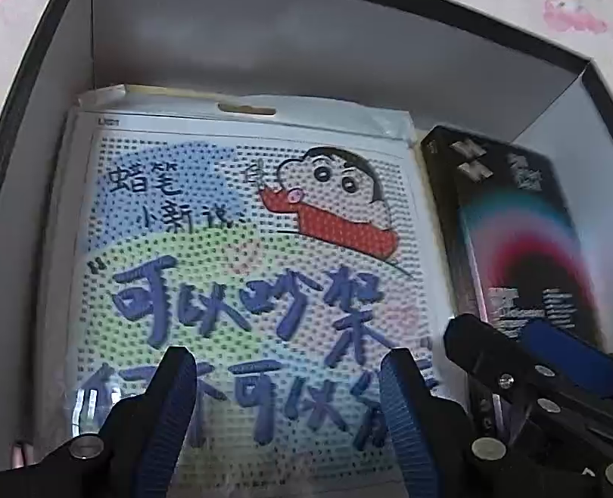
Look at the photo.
Input: Estimate depth: the surface at (6, 87).
1. 0.207 metres
2. 0.388 metres
Output: 1.
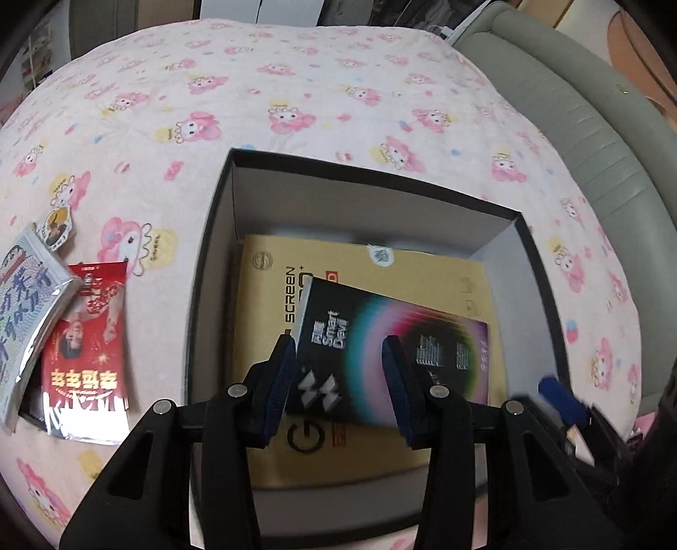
Input: Estimate depth: the surface at (401, 452).
1. 0.105 metres
2. 0.179 metres
3. 0.061 metres
4. 0.307 metres
Output: 2.
